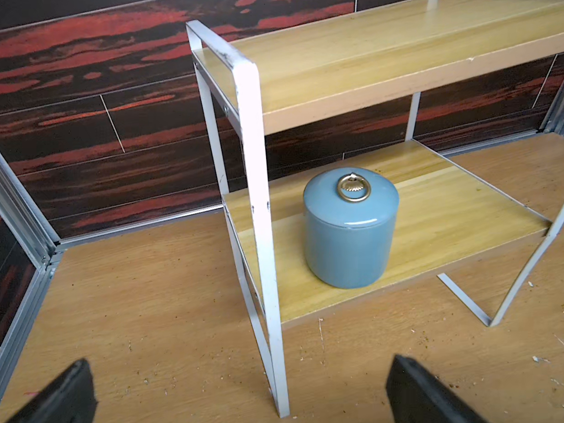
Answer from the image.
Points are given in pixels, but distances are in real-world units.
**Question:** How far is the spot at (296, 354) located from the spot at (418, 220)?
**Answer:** I get 22 cm.

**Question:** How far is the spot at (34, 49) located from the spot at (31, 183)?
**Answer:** I get 24 cm.

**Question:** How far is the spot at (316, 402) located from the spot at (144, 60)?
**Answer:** I get 51 cm.

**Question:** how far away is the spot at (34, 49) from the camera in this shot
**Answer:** Approximately 41 cm.

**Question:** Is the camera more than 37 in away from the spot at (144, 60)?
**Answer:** no

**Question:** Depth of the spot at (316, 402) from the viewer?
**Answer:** Close to 37 cm.

